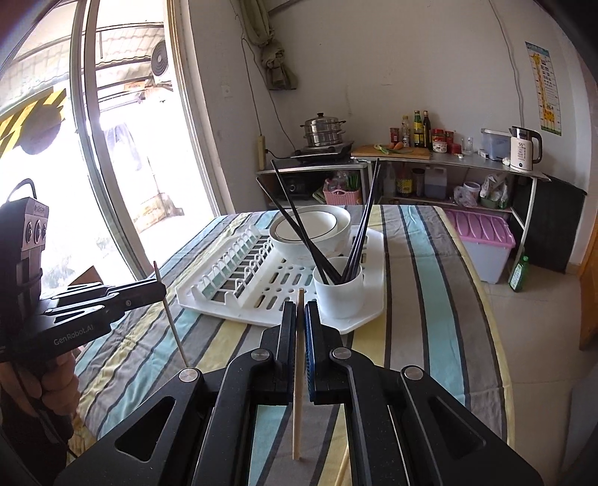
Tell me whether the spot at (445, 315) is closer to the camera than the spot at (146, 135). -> yes
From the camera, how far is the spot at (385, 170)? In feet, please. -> 4.5 ft
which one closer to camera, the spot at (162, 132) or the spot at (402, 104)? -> the spot at (402, 104)
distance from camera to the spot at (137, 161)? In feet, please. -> 6.8 ft
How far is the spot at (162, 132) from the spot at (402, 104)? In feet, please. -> 8.9 ft
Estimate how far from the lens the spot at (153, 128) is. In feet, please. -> 7.3 ft
